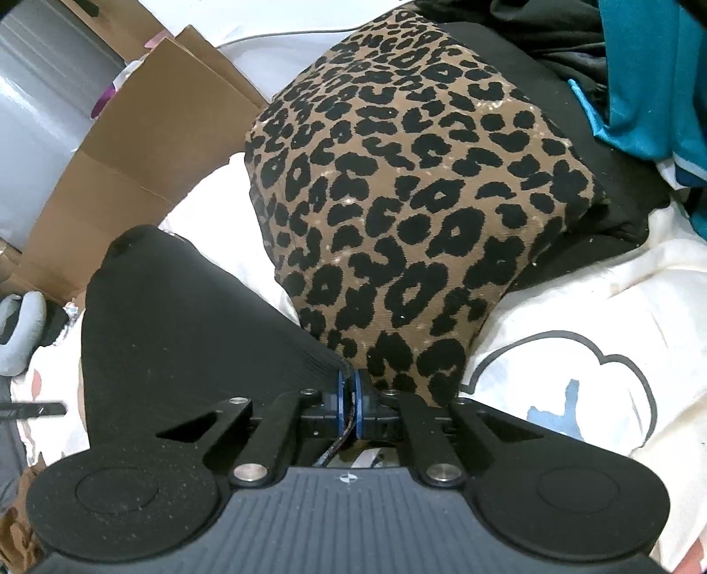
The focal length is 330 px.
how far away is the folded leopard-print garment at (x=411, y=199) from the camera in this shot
6.5 inches
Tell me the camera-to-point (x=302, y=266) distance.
7.6 inches
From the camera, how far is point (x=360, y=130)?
7.3 inches
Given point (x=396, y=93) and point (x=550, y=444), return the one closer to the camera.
point (x=550, y=444)
